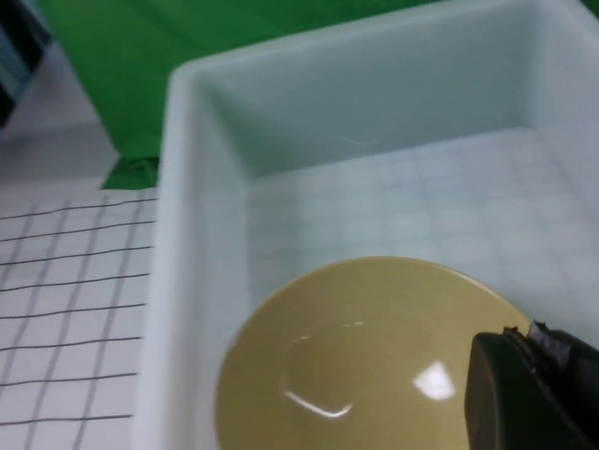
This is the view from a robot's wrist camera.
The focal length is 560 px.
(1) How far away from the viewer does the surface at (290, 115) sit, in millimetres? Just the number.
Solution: 630
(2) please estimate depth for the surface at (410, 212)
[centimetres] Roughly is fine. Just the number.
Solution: 59
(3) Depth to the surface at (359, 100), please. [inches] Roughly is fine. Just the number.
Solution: 24
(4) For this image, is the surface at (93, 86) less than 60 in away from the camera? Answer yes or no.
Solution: Yes
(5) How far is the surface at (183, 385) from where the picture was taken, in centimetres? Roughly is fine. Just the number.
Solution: 34
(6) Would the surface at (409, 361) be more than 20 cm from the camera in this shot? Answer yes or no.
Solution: Yes
